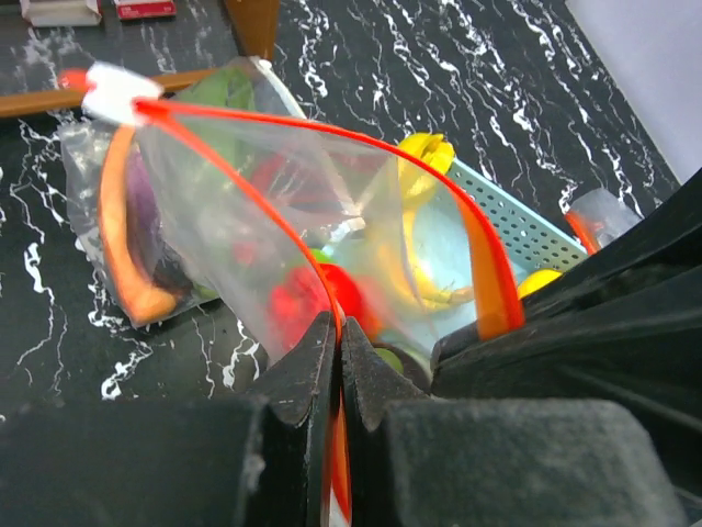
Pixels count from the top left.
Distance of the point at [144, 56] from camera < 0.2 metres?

No

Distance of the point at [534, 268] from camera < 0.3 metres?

No

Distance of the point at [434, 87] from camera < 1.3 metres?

Yes

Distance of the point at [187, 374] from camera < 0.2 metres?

No

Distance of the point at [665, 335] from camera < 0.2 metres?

Yes

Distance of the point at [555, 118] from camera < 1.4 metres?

Yes

